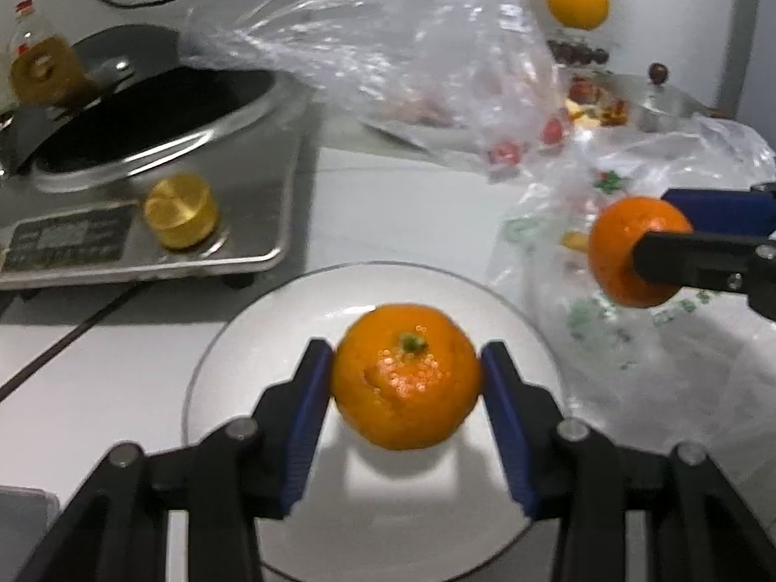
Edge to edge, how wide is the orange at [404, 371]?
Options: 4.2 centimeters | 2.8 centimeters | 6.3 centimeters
4.2 centimeters
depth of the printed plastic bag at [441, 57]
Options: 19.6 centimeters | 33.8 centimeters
33.8 centimeters
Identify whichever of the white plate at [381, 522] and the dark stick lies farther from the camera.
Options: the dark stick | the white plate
the dark stick
